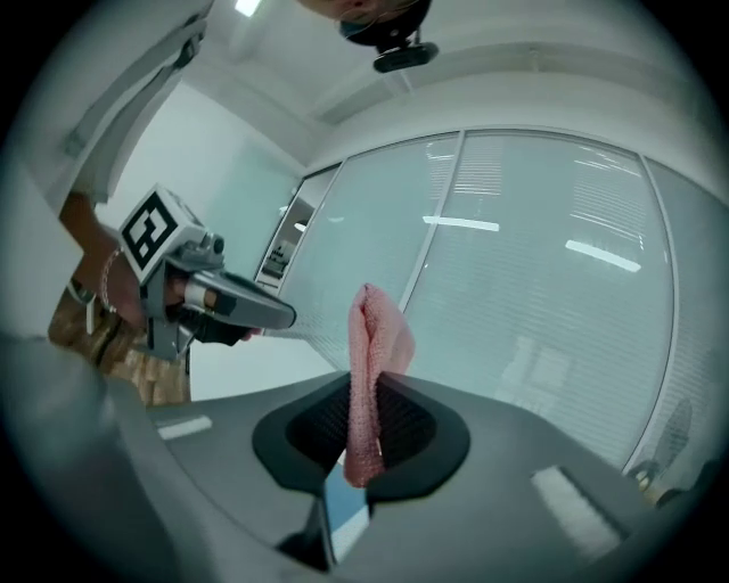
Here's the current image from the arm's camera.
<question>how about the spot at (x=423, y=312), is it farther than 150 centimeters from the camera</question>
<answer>No.</answer>
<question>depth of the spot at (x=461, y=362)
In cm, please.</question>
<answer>51.7 centimeters.</answer>
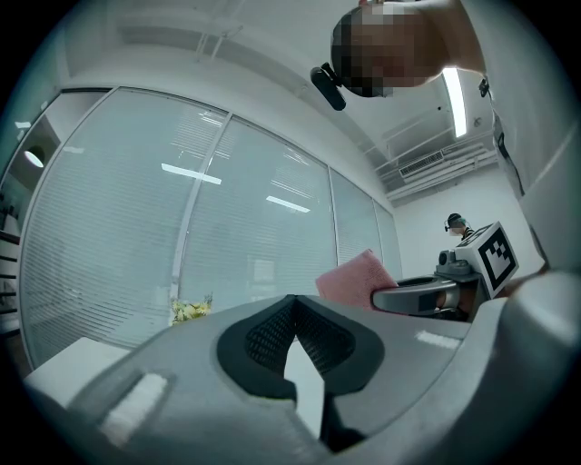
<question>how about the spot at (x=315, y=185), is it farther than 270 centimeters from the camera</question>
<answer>No.</answer>
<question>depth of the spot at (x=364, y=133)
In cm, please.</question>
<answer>189.3 centimeters.</answer>
